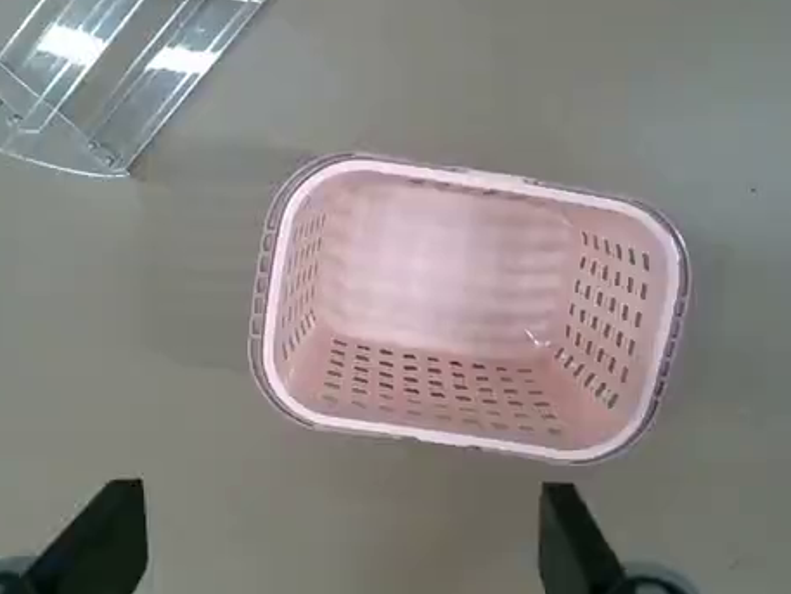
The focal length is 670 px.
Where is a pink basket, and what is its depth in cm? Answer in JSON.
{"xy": [611, 317], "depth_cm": 54.8}
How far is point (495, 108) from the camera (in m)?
0.615
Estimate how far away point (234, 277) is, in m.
0.641
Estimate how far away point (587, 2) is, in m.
0.599
